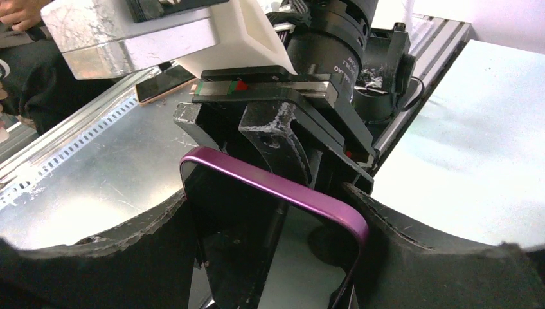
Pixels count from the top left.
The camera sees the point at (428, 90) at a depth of 45.1 centimetres.
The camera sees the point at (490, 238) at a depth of 30.6 centimetres.
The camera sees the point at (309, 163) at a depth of 11.3 centimetres.
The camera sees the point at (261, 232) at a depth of 10.2 centimetres.
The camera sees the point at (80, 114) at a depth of 59.5 centimetres.
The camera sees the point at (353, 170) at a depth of 13.4 centimetres.
